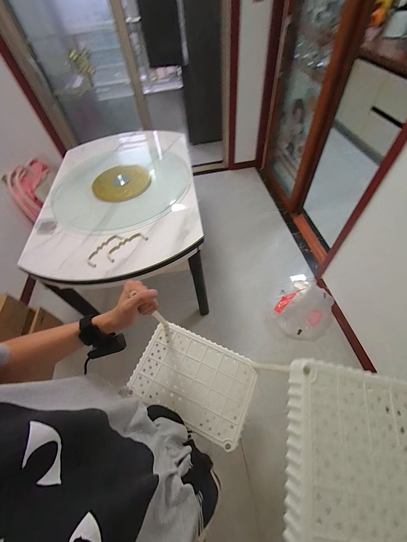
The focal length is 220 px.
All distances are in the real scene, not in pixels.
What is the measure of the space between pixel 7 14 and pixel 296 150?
2.37 m

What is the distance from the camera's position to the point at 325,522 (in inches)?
9.97

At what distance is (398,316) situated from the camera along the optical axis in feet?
4.02

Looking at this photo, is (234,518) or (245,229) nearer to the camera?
(234,518)

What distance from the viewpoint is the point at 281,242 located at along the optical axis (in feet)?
6.63

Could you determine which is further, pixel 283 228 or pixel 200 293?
pixel 283 228

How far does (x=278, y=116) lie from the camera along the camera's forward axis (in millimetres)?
2085

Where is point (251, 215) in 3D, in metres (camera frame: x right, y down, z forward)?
(0.495, -0.567, 2.315)

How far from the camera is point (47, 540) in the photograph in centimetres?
18.5

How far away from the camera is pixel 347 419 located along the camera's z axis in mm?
300

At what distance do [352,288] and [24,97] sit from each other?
2.96m

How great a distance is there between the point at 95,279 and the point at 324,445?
2.976 ft

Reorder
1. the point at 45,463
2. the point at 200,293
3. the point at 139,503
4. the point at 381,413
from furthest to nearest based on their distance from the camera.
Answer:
1. the point at 200,293
2. the point at 381,413
3. the point at 139,503
4. the point at 45,463

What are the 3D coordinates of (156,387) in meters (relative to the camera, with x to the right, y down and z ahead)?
(-0.113, 0.279, 0.536)

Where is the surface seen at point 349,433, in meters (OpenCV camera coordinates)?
(0.190, 0.212, 0.293)

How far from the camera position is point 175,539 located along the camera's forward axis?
0.954 feet

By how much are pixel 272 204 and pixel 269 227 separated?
0.29m

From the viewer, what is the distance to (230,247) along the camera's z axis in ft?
7.23

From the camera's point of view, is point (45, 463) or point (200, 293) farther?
point (200, 293)

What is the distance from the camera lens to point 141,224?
1.08 metres

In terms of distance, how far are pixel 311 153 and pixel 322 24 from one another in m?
0.73

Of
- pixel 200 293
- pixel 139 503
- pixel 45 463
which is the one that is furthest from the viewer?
pixel 200 293

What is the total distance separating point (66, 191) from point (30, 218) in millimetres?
767
